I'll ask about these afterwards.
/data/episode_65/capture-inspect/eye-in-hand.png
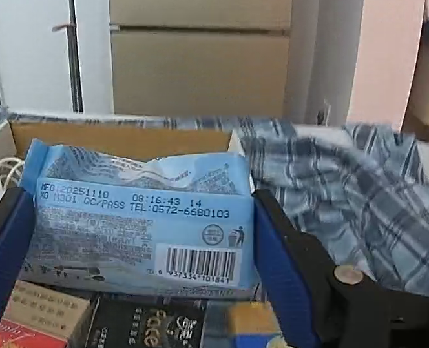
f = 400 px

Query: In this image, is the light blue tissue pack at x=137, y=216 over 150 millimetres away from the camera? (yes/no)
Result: No
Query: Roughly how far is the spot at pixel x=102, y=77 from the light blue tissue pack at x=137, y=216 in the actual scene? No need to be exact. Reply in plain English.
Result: I get 1654 millimetres.
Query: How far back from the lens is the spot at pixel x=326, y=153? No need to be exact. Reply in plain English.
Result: Looks like 384 millimetres.
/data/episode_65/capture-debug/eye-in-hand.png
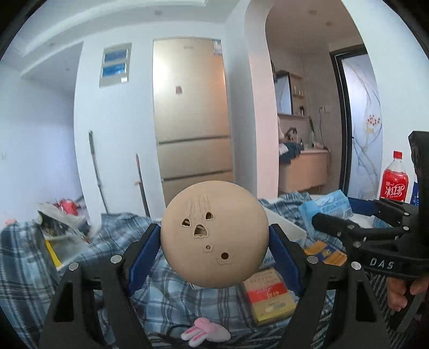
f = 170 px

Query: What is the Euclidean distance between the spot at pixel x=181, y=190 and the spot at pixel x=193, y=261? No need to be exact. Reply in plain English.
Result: My estimate is 1057 millimetres.
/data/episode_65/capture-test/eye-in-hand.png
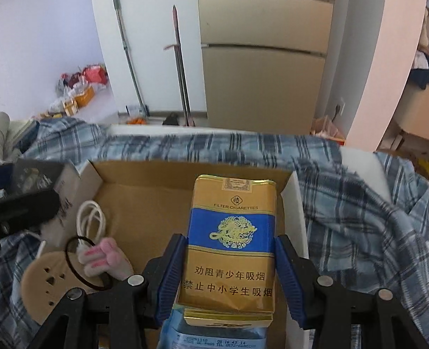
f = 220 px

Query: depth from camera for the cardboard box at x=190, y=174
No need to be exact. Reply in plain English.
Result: It's about 230 millimetres away.
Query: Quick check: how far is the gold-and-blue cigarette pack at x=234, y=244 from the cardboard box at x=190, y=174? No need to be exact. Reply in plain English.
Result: That's roughly 127 millimetres.
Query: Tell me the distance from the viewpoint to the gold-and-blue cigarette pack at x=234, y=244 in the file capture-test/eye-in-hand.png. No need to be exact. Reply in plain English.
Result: It's roughly 114 millimetres from the lens.
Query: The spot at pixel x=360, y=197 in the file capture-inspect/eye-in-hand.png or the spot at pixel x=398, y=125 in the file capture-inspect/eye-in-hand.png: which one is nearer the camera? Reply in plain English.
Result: the spot at pixel x=360, y=197 in the file capture-inspect/eye-in-hand.png
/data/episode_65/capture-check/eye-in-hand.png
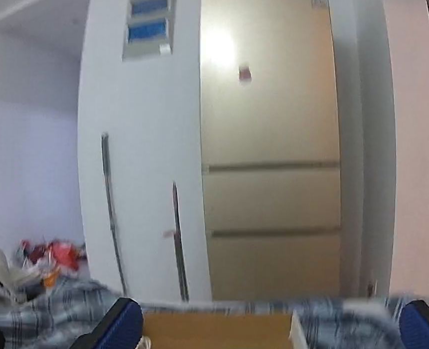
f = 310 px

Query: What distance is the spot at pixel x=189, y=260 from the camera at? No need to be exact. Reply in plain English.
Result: Somewhere near 1718 millimetres.
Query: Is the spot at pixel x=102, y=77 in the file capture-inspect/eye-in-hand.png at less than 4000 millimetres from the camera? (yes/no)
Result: Yes
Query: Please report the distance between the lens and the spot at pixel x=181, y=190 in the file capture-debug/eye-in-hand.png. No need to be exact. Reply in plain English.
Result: Around 1131 millimetres.
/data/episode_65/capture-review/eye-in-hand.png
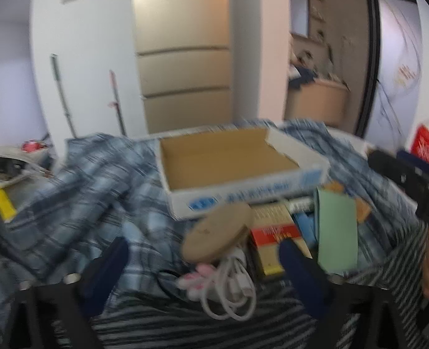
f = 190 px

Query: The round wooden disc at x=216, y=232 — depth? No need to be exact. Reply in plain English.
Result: Looks like 187 millimetres.
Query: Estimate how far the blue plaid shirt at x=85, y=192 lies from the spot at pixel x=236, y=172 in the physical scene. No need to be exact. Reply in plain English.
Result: Approximately 245 millimetres.
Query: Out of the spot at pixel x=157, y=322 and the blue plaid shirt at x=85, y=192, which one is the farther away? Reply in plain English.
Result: The blue plaid shirt at x=85, y=192, by depth.
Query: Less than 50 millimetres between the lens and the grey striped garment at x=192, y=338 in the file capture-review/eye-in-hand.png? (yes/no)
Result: No
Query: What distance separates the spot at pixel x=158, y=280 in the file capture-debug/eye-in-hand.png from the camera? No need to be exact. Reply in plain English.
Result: The depth is 242 millimetres.
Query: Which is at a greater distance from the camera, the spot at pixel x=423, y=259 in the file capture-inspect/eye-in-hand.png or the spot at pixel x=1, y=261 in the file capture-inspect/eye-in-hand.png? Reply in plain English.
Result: The farther one is the spot at pixel x=423, y=259 in the file capture-inspect/eye-in-hand.png.
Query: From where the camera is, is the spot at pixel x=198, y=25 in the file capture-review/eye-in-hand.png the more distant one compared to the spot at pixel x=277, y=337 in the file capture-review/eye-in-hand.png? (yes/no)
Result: Yes
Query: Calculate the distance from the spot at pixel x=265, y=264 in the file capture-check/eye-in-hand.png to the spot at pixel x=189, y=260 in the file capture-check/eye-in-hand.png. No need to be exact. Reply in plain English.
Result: Roughly 702 millimetres.
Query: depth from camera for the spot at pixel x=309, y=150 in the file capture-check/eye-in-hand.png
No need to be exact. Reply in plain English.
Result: I'd estimate 1085 millimetres.
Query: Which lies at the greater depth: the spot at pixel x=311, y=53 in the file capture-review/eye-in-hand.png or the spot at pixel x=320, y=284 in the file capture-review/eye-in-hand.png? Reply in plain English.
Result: The spot at pixel x=311, y=53 in the file capture-review/eye-in-hand.png sits farther back.
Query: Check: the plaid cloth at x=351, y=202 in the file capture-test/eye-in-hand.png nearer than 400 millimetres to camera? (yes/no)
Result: Yes
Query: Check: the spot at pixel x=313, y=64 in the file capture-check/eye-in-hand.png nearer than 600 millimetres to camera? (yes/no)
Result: No
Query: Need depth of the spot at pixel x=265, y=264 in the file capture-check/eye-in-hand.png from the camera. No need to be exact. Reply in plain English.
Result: The camera is 1124 millimetres from the spot at pixel x=265, y=264 in the file capture-check/eye-in-hand.png.
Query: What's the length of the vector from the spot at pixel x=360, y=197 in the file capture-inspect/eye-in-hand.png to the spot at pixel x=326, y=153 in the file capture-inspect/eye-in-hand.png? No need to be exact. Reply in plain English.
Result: I'd say 66 millimetres.
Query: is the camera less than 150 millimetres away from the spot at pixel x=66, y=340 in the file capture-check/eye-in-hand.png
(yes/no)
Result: No
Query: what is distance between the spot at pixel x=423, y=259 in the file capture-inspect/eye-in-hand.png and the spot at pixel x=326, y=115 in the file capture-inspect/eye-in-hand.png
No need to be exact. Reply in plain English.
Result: ~1310 millimetres
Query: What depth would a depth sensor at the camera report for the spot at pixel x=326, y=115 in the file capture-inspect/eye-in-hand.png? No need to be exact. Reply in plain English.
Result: Estimated at 1508 millimetres.
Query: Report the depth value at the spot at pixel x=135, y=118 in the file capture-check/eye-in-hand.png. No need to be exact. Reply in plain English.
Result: Approximately 1751 millimetres.
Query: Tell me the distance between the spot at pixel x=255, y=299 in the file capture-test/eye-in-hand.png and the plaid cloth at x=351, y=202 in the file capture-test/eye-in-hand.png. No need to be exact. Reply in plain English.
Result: Approximately 171 millimetres.
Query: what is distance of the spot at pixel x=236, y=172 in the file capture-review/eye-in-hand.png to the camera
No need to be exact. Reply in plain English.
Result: 319 millimetres.
